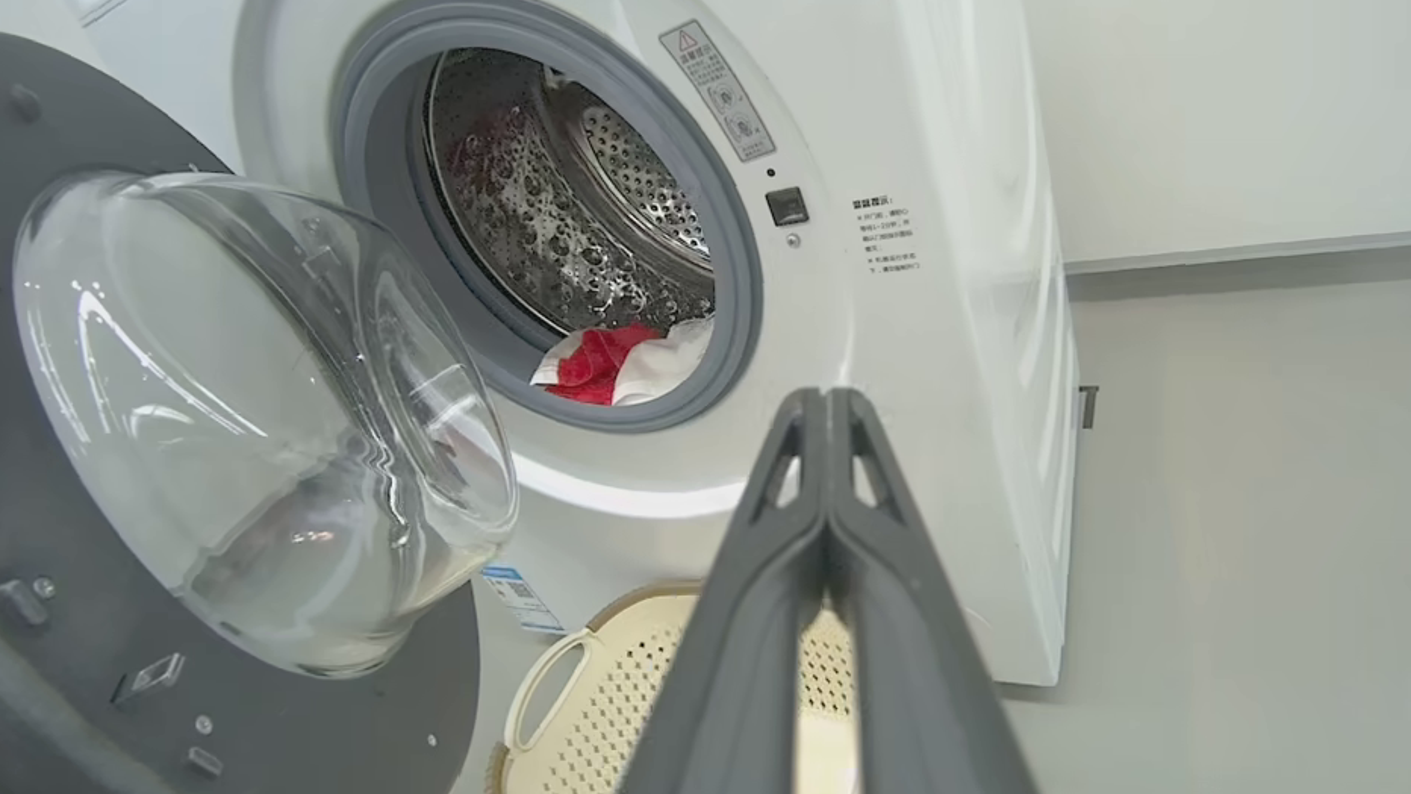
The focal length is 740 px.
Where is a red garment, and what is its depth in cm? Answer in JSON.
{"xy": [586, 371], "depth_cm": 60.5}
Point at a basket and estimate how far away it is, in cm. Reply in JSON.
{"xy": [559, 762], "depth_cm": 59.0}
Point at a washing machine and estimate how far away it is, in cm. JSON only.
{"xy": [612, 35], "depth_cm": 39.5}
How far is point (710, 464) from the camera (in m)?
0.574
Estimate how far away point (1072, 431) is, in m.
0.790
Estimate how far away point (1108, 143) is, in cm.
88.9
